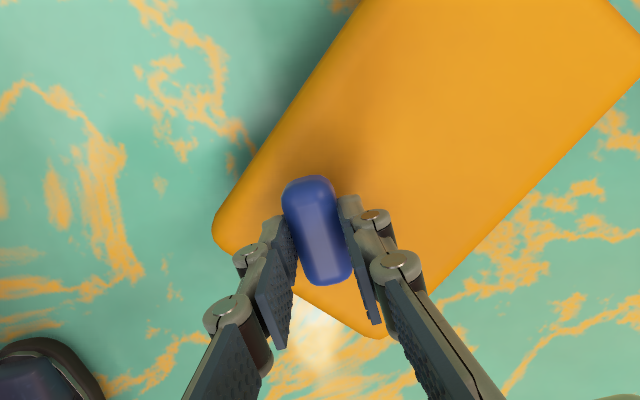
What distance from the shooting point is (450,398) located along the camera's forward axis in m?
0.065

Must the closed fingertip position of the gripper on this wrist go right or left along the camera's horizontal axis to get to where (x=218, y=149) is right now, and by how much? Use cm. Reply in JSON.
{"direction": "left", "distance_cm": 8.5}

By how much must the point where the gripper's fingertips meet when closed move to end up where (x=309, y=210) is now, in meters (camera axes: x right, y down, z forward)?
(-0.004, -0.016, 0.001)

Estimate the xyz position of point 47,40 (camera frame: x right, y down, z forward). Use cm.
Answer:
(-20.9, -12.2, 26.9)

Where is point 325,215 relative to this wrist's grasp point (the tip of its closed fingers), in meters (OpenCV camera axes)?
(0.004, -0.013, 0.003)

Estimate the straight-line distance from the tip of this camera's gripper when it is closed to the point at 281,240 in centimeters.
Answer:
1.8

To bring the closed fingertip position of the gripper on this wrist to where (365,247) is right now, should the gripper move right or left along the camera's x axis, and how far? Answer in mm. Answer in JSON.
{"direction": "right", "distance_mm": 18}

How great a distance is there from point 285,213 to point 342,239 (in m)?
0.032

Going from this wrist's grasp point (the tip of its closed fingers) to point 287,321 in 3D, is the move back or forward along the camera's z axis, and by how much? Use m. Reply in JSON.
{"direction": "back", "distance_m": 0.037}

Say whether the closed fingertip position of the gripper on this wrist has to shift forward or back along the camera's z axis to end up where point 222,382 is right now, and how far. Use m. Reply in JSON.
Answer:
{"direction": "back", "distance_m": 0.078}

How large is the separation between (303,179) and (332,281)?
2.19 inches

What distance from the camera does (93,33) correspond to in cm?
26.8

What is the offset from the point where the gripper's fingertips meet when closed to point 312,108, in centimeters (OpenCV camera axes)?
(-0.3, -7.4, 3.4)

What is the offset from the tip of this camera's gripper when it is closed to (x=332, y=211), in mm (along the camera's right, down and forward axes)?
(8, -15, 5)

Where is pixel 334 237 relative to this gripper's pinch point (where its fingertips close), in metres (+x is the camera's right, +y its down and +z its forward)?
(0.009, -0.002, 0.007)

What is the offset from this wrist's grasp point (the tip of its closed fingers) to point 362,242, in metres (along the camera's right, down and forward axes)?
(0.017, -0.005, -0.040)

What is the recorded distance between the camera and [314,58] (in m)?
0.276

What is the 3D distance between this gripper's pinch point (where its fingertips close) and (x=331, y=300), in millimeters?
90

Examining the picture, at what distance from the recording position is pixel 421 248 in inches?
9.14

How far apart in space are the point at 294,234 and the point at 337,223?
22mm
